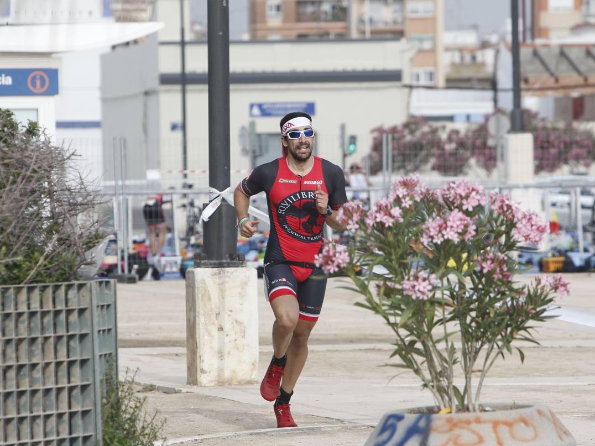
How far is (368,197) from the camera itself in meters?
27.7

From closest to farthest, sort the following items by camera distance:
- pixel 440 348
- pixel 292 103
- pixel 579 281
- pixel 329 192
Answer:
pixel 329 192 < pixel 440 348 < pixel 579 281 < pixel 292 103

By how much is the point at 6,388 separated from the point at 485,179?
90.1 feet

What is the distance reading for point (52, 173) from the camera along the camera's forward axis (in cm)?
580

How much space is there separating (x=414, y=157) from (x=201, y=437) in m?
30.3

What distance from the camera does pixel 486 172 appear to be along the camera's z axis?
5214 cm

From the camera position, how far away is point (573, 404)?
30.6ft

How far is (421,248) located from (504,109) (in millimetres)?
66332

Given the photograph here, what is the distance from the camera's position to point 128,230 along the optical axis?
2643cm

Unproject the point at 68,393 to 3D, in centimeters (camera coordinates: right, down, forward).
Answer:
(-91, 68, 544)

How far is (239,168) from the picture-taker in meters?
53.2

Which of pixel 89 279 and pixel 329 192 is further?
pixel 329 192

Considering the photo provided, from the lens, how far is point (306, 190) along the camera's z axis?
7.99m

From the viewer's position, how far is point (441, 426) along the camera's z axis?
5.00 metres

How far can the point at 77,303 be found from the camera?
5450 mm

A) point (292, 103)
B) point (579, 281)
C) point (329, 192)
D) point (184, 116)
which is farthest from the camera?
point (292, 103)

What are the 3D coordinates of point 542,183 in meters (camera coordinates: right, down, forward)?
(5.04, -0.82, 27.94)

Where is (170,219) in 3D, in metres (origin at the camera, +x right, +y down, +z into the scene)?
(-2.59, -0.07, 27.73)

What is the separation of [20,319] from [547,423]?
2.05 metres

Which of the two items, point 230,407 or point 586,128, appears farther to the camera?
point 586,128

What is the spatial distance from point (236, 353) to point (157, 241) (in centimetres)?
1758

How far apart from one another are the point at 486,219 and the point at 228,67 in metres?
5.08
